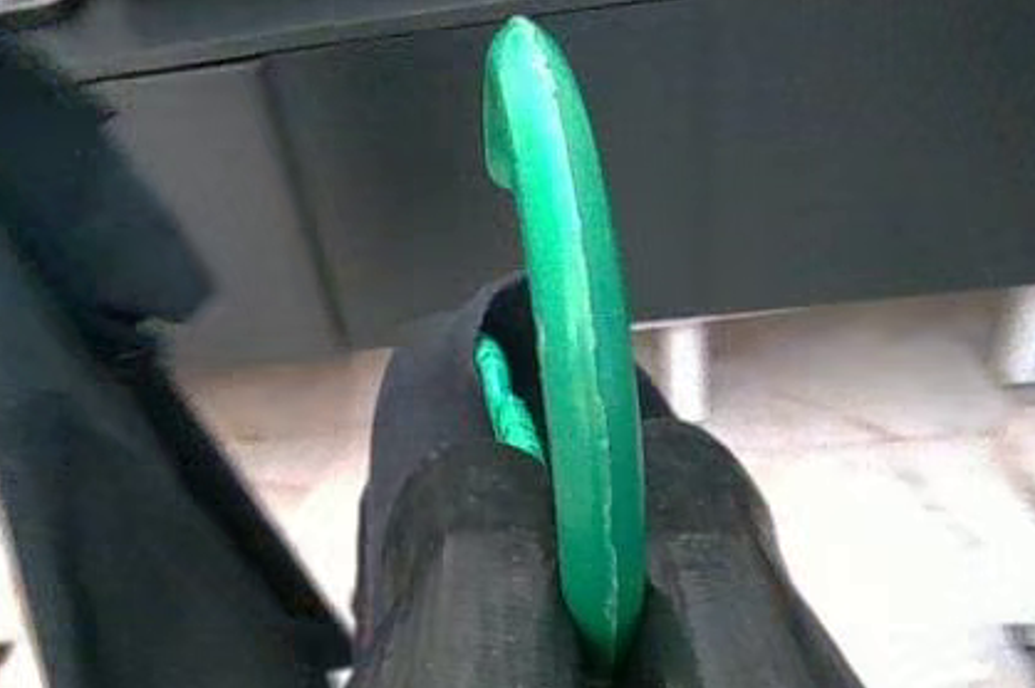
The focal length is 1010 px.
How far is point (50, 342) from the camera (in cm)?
30.6
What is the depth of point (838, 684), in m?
0.061
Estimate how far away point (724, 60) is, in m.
0.819
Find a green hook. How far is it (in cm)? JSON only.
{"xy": [545, 164], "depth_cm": 6.7}
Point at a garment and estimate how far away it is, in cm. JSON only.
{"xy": [65, 345], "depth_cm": 31.3}
